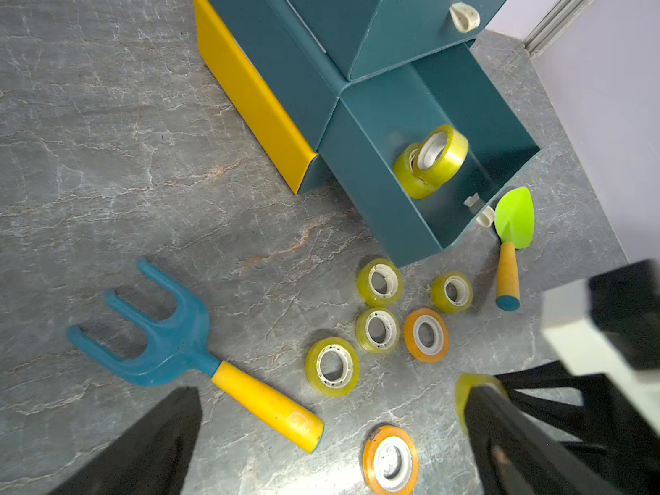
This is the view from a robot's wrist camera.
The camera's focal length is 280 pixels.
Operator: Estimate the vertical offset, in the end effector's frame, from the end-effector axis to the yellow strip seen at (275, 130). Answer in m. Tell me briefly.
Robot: You'd move 0.053 m up.
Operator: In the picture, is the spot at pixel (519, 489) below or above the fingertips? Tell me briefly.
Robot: In the picture, the spot at pixel (519, 489) is below the fingertips.
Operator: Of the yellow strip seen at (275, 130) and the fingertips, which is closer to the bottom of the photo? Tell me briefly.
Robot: The fingertips are nearer the bottom of the photo than the yellow strip seen at (275, 130).
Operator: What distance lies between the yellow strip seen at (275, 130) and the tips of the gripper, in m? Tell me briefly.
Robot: The gap is 0.245 m.
